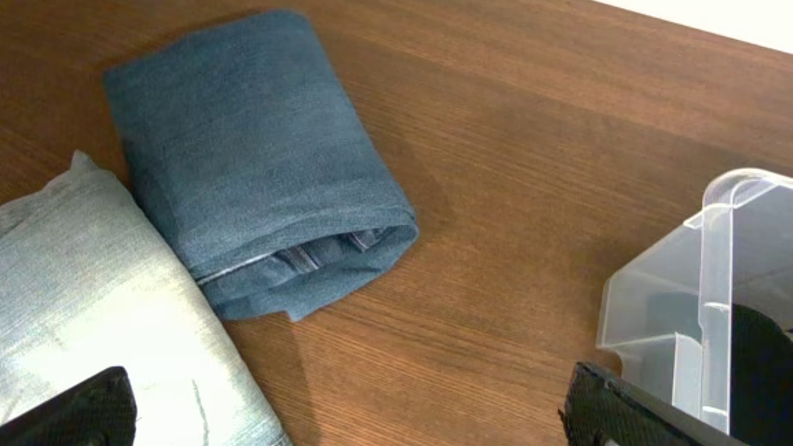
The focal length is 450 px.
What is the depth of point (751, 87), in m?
0.445
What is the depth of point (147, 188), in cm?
33.3
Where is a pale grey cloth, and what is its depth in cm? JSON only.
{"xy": [70, 299], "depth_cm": 28.8}
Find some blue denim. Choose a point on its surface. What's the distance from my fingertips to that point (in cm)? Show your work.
Where the fingertips would meet: pixel (350, 389), depth ≈ 9.5 cm
Blue denim: pixel (272, 201), depth ≈ 31.4 cm
Ahead = object depth − fingertip depth = 31.4 − 9.5 = 21.9 cm
Right of the fingertips ≈ -5.6 cm
Down from the fingertips ≈ -5.5 cm
Straight-line distance = √(ahead² + right² + down²) = √(21.9² + (-5.6)² + (-5.5)²) = 23.3 cm
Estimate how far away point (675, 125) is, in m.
0.425
